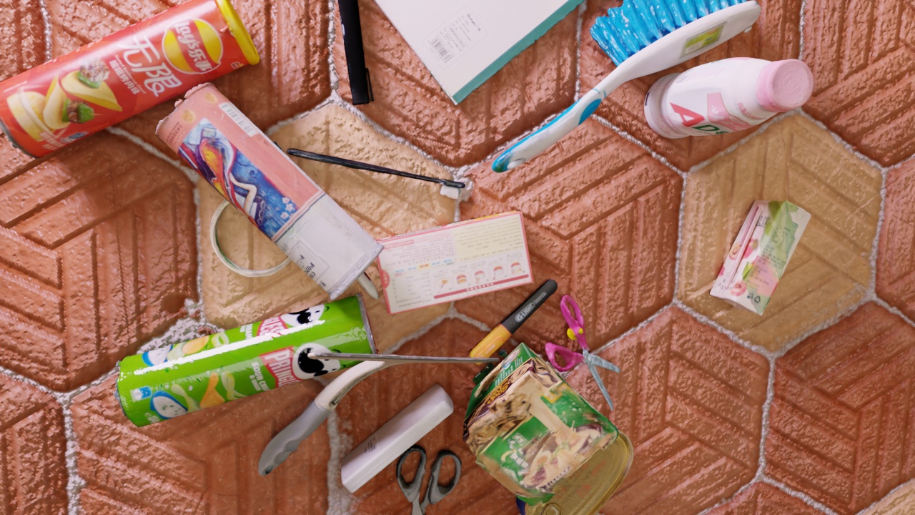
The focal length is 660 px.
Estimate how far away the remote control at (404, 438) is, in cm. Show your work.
Edge pixels: (341, 482), (448, 395)
Physical size across the line of sight ≈ 14.2 cm
Apparent size = √((448 - 341)² + (482 - 395)²) = 138 px
Distance = focal length × physical size / apparent size = 660 × 14.2 / 138 = 67.9 cm
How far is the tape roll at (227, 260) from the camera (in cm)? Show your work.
Edge pixels: (215, 209), (280, 270)
Physical size across the line of sight ≈ 8.8 cm
Apparent size = √((280 - 215)² + (270 - 209)²) = 89 px
Distance = focal length × physical size / apparent size = 660 × 8.8 / 89 = 65.3 cm
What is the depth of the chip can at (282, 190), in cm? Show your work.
Edge pixels: (176, 104), (377, 294)
Physical size across the line of sight ≈ 25.3 cm
Apparent size = √((377 - 176)² + (294 - 104)²) = 277 px
Distance = focal length × physical size / apparent size = 660 × 25.3 / 277 = 60.3 cm
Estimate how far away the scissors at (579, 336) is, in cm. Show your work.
Edge pixels: (565, 295), (612, 410)
Physical size across the line of sight ≈ 13.1 cm
Apparent size = √((612 - 565)² + (410 - 295)²) = 124 px
Distance = focal length × physical size / apparent size = 660 × 13.1 / 124 = 69.7 cm
